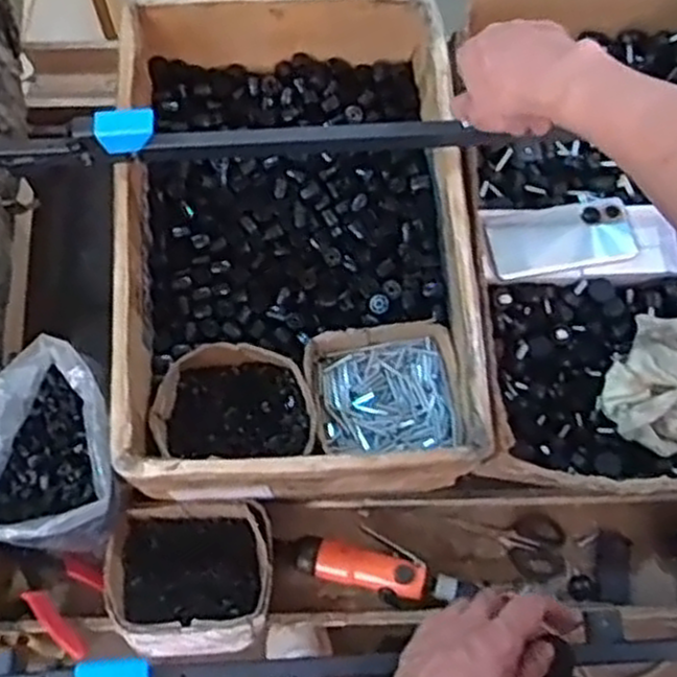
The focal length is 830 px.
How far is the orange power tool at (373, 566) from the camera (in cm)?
89.7
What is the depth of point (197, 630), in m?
0.819
